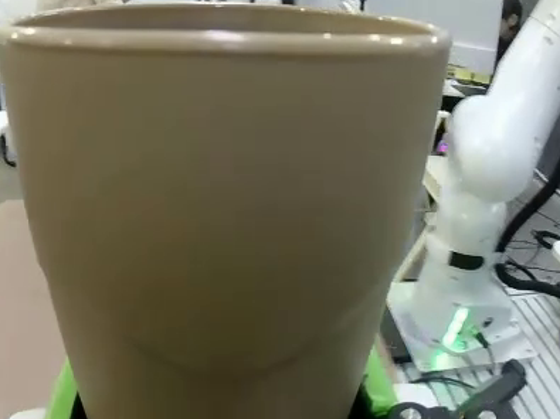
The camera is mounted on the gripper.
the spot at pixel x=148, y=286 camera range: 69 millimeters
the spot at pixel x=16, y=193 distance to camera: 2664 millimeters
closer one (the spot at pixel x=401, y=169, the spot at pixel x=7, y=347): The spot at pixel x=401, y=169
